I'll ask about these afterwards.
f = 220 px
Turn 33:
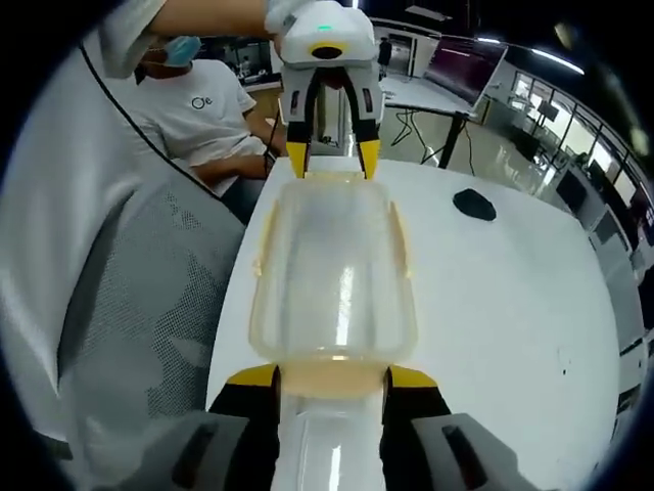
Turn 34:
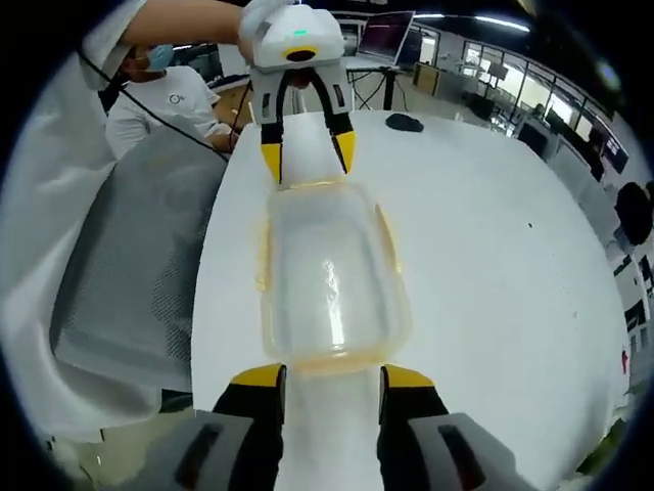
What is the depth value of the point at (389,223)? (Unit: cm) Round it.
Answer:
29 cm
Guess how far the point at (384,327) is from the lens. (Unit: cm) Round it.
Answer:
21 cm
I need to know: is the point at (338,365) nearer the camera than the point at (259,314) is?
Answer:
yes
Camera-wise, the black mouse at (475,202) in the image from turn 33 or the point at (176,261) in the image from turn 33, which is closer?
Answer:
the point at (176,261) in the image from turn 33
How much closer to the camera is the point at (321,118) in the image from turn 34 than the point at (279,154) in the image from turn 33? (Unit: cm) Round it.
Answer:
22 cm
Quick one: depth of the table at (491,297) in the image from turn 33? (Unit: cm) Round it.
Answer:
26 cm
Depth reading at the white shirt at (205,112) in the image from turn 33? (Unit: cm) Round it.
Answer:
47 cm
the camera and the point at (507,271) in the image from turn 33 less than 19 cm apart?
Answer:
no
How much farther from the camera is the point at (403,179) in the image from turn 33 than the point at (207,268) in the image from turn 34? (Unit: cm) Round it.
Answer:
15 cm
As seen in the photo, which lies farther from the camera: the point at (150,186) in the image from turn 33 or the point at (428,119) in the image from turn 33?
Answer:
the point at (428,119) in the image from turn 33
